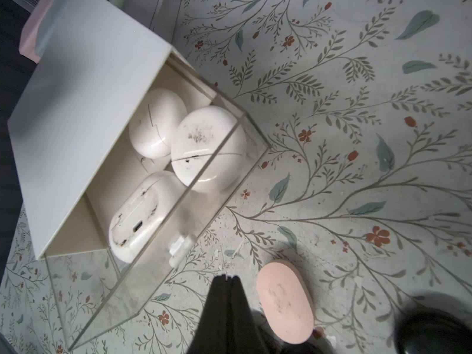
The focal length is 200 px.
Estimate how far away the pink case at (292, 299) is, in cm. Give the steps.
True size ≈ 4.3 cm
Edge pixels: (263, 311), (309, 293)
Size in the image = √((309 − 263)² + (311 − 293)²) = 49 px
Depth = focal length × true size / size in the image = 200 × 4.3 / 49 = 17.6 cm
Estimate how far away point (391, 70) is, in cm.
18.7
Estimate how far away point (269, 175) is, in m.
0.22
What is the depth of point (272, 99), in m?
0.23
